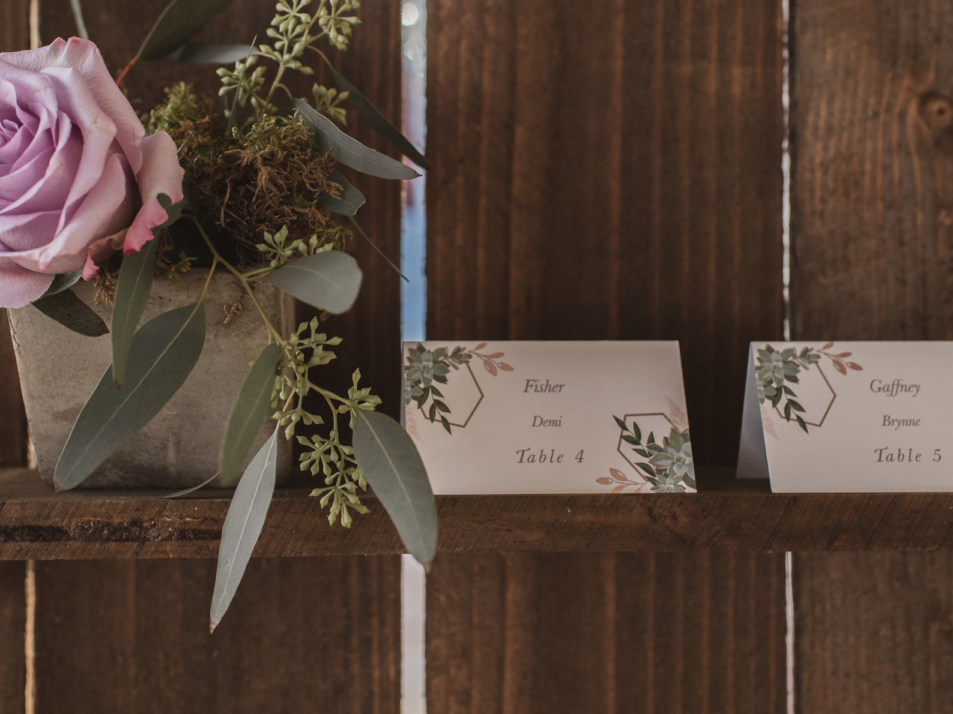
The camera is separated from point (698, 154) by 16.8 in.
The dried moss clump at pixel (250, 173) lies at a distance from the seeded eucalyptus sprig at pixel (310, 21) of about 2.1 in.
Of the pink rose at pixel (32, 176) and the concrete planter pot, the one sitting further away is the concrete planter pot.
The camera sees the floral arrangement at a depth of 11.9 in.
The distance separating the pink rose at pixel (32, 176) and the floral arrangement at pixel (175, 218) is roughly 1.6 in.
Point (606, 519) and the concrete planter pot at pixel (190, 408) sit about 5.5 in from each other.
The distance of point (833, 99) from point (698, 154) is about 2.4 in.
